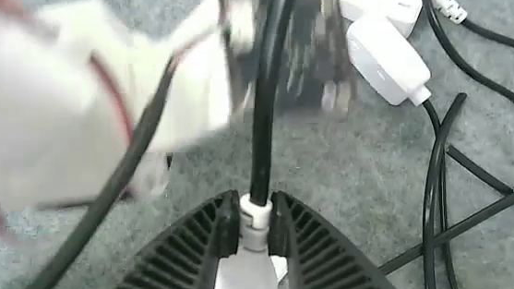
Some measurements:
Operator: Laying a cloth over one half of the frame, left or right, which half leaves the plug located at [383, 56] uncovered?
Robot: left
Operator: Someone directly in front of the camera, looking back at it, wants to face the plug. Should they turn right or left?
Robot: left
